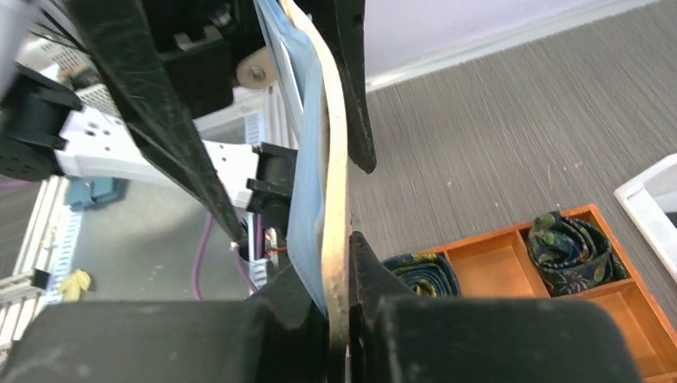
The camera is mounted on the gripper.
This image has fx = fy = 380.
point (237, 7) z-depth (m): 0.18
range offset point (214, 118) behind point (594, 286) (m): 0.37
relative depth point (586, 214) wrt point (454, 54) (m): -0.25
